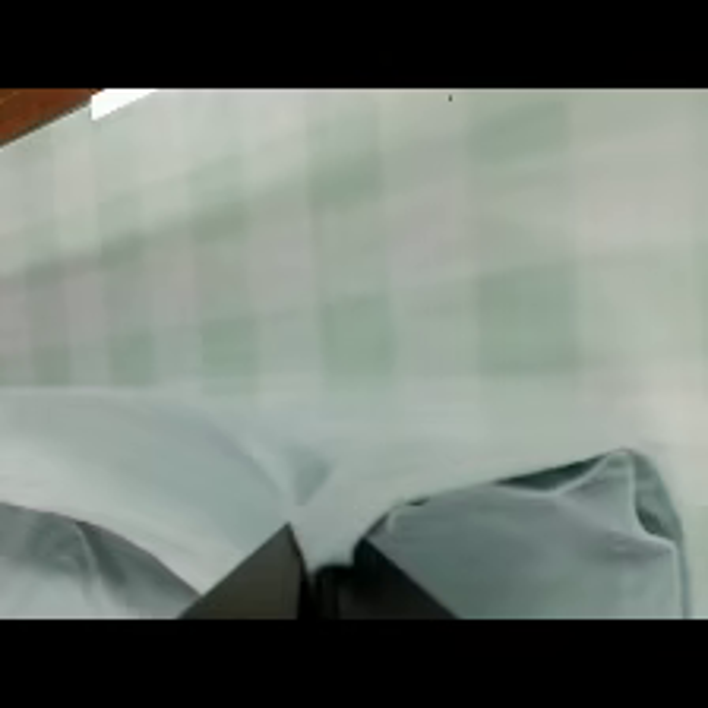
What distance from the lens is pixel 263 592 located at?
0.142 meters

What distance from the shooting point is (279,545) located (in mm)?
169

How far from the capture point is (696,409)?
0.262 metres

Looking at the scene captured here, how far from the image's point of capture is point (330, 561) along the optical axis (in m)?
0.168

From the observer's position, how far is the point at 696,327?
0.260 m

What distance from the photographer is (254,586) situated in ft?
0.475

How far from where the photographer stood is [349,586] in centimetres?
15.0

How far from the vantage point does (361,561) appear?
15.9 cm
